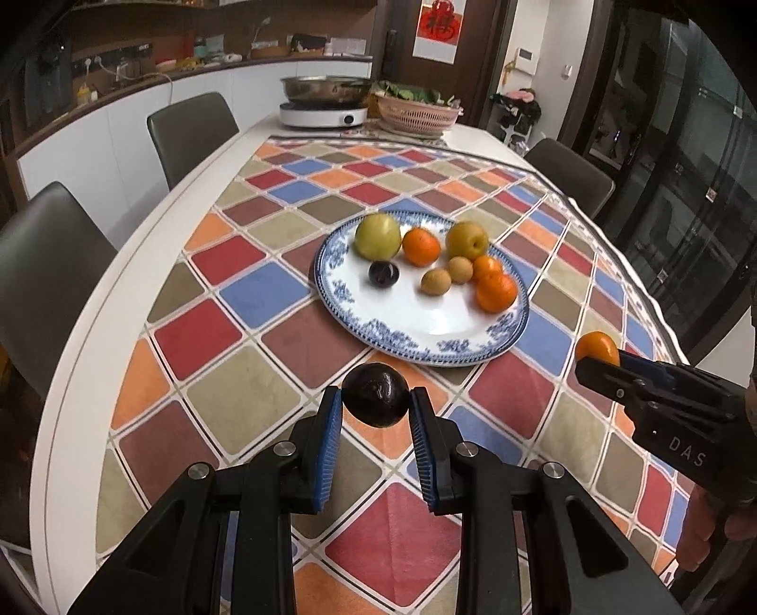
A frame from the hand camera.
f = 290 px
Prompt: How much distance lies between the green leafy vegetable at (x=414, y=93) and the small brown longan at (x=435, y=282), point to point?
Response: ~81.0 cm

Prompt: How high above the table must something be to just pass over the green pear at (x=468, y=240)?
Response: ~4.7 cm

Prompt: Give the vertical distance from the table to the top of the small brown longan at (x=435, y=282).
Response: ~2.5 cm

